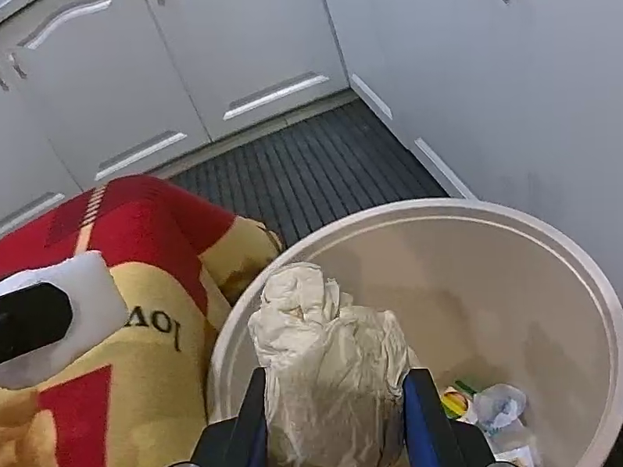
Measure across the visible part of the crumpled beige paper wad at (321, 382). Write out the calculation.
Real span ≈ 3.4 cm
Edge pixels: (265, 387), (404, 377)
Apparent span = √((404 - 265)² + (387 - 377)²) = 139 px
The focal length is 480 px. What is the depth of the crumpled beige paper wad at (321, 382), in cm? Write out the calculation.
Distance = focal length × real span / apparent span = 480 × 3.4 / 139 = 11.7 cm
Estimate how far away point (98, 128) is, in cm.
128.7
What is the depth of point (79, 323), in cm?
13.9
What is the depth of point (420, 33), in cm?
71.5
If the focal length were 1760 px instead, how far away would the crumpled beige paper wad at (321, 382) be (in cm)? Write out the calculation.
Distance = focal length × real span / apparent span = 1760 × 3.4 / 139 = 43.1 cm
